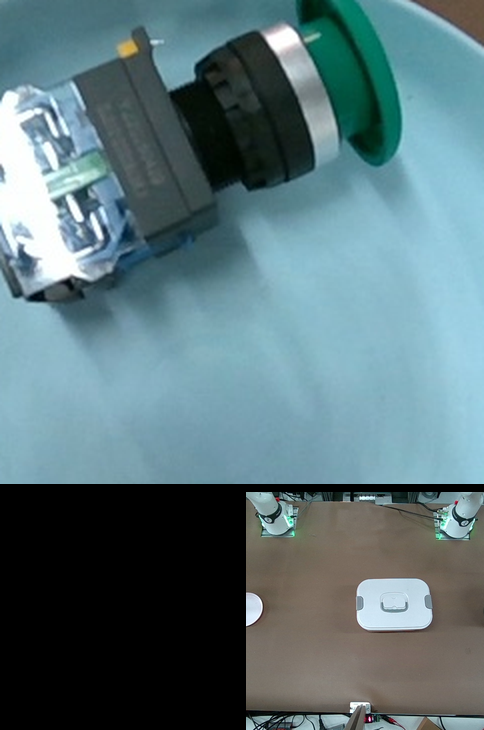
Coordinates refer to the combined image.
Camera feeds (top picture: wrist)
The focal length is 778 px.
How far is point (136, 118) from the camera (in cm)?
13.9
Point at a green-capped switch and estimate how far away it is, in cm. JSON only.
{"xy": [167, 164], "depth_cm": 13.8}
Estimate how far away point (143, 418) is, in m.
0.16
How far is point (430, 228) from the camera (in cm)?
16.9
